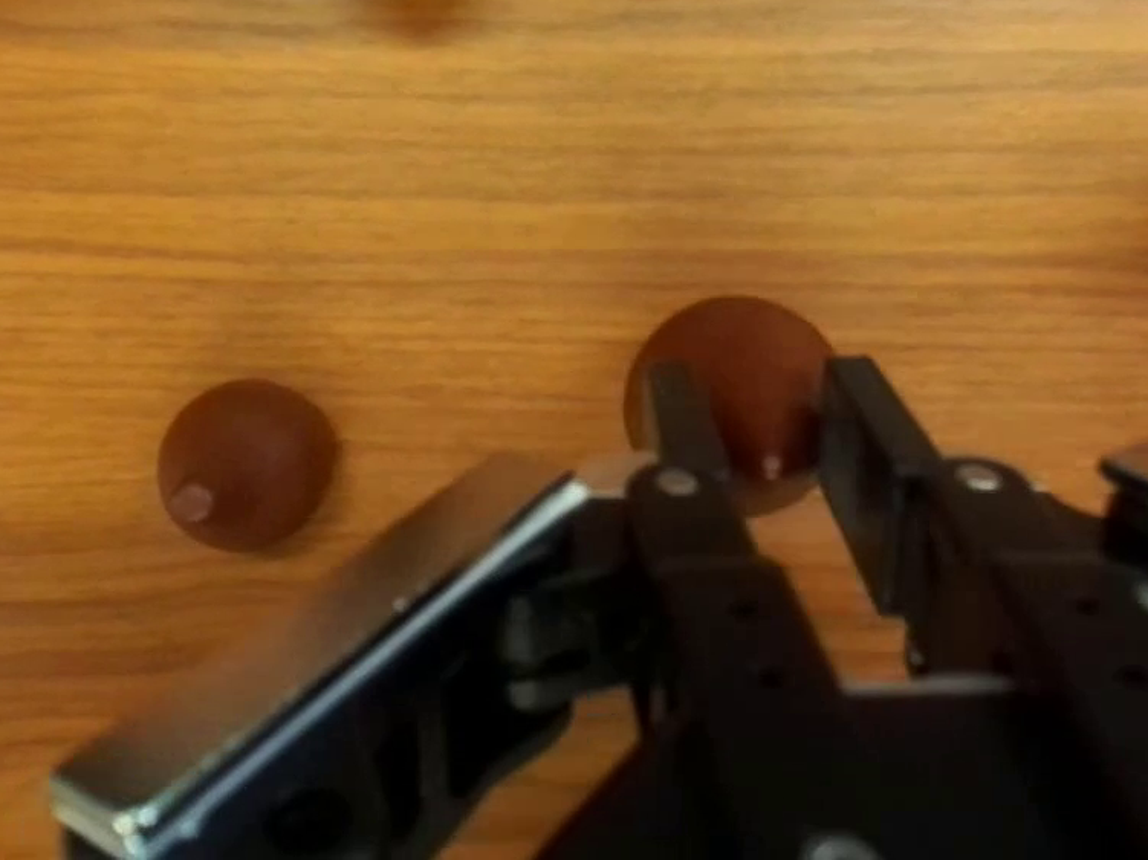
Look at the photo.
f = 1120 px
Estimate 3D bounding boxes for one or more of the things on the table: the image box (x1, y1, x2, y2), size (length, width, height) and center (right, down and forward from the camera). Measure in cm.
1. brown wooden knob: [157, 379, 338, 551]; [3.0, 2.4, 4.1]; [-6.1, 0.5, 21.6] cm

